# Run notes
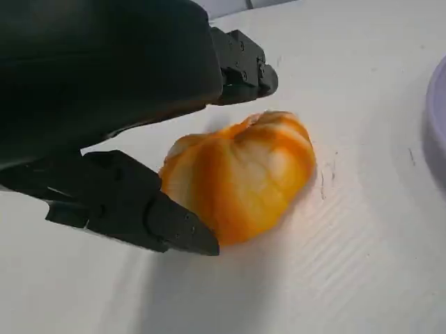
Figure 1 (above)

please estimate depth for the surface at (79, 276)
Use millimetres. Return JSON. {"result_mm": 199}
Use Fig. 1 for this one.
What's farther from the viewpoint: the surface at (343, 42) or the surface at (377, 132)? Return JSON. {"result": "surface at (343, 42)"}
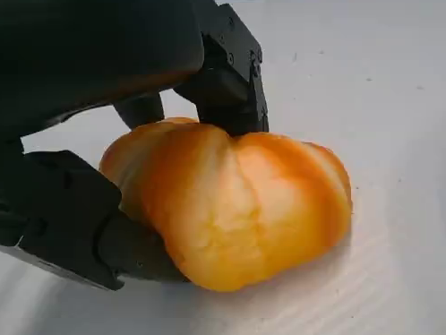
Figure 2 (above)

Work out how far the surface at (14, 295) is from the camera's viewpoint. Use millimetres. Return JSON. {"result_mm": 159}
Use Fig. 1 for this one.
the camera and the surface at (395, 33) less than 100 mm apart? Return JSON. {"result": false}
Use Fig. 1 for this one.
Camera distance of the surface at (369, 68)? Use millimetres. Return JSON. {"result_mm": 229}
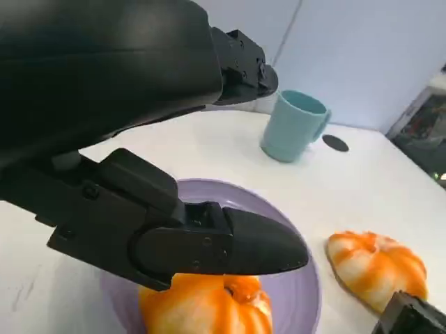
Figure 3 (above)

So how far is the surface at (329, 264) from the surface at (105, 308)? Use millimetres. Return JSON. {"result_mm": 226}
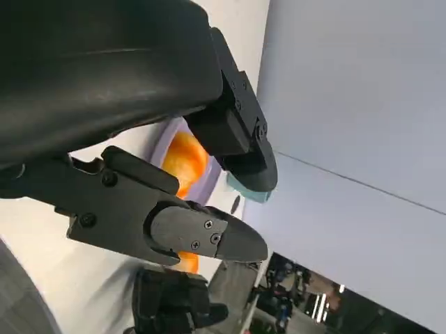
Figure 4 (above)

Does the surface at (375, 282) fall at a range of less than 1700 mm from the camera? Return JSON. {"result": true}
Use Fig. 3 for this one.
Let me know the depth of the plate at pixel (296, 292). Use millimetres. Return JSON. {"result_mm": 254}
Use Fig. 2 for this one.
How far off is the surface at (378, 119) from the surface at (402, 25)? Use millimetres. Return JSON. {"result_mm": 124}
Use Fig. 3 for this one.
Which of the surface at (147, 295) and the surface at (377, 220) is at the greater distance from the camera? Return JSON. {"result": "surface at (377, 220)"}
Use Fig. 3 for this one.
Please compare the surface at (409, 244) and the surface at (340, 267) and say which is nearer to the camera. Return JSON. {"result": "surface at (340, 267)"}
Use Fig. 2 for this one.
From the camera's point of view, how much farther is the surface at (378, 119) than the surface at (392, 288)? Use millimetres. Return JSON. {"result_mm": 70}
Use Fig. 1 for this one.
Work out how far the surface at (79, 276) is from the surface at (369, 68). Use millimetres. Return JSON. {"result_mm": 282}
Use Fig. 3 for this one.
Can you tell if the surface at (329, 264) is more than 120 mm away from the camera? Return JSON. {"result": true}
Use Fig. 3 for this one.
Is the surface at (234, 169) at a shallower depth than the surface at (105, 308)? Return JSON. {"result": false}
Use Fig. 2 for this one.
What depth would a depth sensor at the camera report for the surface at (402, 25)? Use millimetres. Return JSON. {"result_mm": 275}
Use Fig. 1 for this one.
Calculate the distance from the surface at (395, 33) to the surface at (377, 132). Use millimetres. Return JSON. {"result_mm": 128}
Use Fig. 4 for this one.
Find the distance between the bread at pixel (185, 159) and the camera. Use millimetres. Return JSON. {"result_mm": 321}
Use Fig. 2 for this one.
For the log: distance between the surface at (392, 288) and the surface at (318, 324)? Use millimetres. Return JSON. {"result_mm": 30}
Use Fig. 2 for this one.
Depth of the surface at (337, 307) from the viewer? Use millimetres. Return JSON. {"result_mm": 129}
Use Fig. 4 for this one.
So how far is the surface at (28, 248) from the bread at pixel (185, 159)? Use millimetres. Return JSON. {"result_mm": 169}
